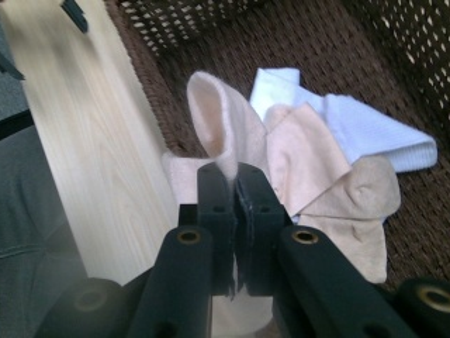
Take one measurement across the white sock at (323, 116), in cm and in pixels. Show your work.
Real size ≈ 19.1 cm
Opposite edges: (254, 82), (426, 167)
Size in the image = √((426 - 254)² + (167 - 82)²) = 192 px
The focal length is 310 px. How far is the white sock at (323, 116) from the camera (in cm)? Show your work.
Depth = focal length · real size / size in the image = 310 · 19.1 / 192 = 30.8 cm
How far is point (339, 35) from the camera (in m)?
0.347
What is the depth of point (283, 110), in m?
0.317
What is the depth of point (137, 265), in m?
0.336
